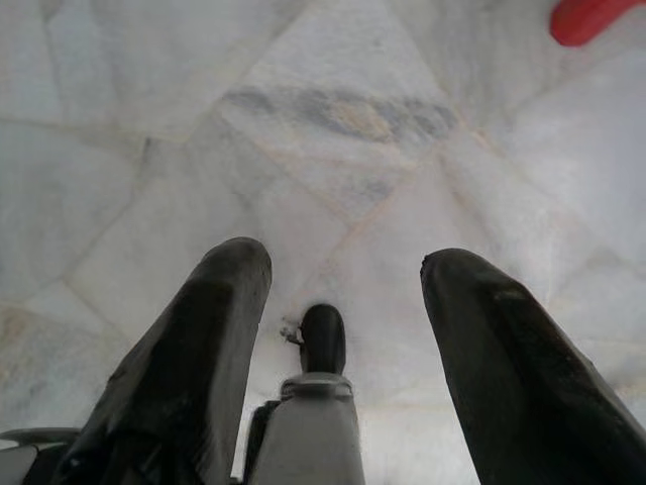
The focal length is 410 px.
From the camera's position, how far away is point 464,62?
68.1cm

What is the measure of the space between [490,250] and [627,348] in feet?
0.881

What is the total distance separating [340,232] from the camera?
0.674 meters

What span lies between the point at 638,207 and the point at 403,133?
1.316 ft

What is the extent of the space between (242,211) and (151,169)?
0.571 ft

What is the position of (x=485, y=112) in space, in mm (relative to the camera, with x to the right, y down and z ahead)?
(268, -206, 675)

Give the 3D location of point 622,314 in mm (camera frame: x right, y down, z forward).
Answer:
(483, 125, 657)

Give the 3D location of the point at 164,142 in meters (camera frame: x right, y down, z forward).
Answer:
(-0.271, -0.160, 0.698)

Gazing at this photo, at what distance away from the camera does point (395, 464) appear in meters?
0.654

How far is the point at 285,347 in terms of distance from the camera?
0.670 m

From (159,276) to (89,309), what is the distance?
0.134 m

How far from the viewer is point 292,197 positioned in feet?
2.237

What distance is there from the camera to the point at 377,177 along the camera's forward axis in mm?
676

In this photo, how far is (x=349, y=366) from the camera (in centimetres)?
66.4

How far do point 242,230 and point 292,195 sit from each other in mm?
101

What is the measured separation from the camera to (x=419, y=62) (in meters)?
0.684

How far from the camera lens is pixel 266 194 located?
684 mm

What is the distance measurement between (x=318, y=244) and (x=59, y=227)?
0.447 m
